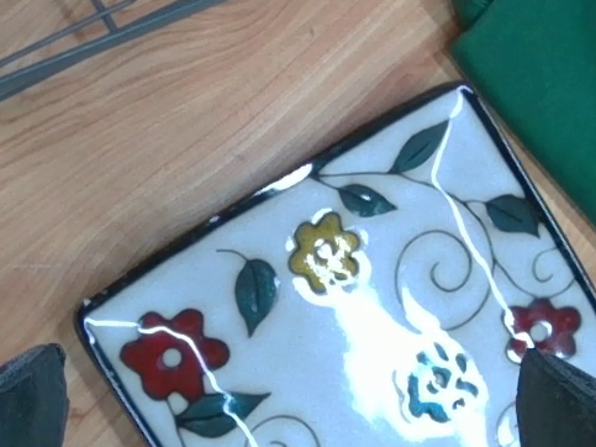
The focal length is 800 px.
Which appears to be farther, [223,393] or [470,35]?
[470,35]

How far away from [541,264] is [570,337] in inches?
1.49

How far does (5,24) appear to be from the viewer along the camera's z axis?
1.118ft

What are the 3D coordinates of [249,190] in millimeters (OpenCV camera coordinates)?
(-22, -14, 362)

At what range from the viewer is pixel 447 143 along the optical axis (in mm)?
377

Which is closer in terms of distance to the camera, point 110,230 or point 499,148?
point 110,230

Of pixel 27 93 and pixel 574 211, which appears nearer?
pixel 27 93

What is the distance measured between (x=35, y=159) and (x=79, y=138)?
0.021 metres

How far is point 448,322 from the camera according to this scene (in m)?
0.369

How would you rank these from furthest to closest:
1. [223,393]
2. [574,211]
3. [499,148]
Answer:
1. [574,211]
2. [499,148]
3. [223,393]

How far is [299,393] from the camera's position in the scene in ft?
1.130

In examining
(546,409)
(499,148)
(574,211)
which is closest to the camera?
(546,409)

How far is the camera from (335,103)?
1.245 feet

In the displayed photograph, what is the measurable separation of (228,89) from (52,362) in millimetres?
242

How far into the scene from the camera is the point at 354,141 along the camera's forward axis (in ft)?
1.186

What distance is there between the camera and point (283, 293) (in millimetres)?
348

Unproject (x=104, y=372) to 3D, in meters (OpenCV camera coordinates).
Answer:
(-0.077, 0.060, 0.316)

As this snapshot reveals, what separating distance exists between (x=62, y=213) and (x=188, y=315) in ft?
0.224

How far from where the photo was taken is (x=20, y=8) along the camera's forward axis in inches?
13.51

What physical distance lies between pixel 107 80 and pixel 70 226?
66 millimetres

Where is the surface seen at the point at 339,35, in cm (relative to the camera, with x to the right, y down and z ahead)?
(2.0, -8.8, 38.5)

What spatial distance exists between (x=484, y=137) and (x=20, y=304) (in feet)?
0.726

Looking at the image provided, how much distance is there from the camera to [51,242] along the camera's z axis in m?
0.334
